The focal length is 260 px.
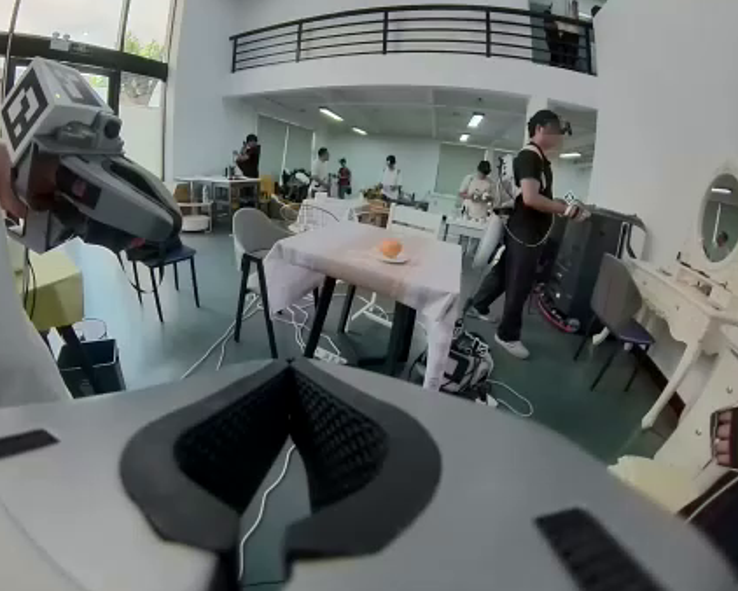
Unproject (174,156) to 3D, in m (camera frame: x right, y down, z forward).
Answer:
(-3.301, -2.320, 3.292)

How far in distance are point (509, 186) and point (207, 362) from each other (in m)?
2.255

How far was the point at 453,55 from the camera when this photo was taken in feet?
9.325

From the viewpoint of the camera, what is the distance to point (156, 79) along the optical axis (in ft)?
8.302

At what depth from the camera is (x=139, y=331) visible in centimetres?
134.9

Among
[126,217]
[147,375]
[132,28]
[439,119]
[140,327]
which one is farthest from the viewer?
[439,119]

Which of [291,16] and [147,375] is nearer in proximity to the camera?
[147,375]

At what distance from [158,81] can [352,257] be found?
5.090 meters

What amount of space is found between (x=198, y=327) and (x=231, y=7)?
618.2 cm

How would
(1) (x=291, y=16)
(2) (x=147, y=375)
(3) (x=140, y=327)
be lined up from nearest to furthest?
(2) (x=147, y=375)
(3) (x=140, y=327)
(1) (x=291, y=16)

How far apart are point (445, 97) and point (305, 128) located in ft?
11.610

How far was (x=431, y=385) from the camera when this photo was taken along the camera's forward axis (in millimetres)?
952

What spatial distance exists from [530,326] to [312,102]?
5.677m

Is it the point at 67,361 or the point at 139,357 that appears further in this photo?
the point at 139,357

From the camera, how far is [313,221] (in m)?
2.763

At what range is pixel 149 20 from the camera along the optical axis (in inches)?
70.19

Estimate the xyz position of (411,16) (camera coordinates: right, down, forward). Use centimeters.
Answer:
(96.2, -406.8, 273.0)

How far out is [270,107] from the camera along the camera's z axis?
479.2 cm

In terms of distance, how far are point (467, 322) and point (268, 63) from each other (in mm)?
5222

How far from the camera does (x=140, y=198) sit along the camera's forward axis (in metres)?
0.146

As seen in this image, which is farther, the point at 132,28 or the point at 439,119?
the point at 439,119

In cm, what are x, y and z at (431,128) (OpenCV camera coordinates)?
(158.7, -365.9, 533.8)

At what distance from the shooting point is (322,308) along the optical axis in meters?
1.236
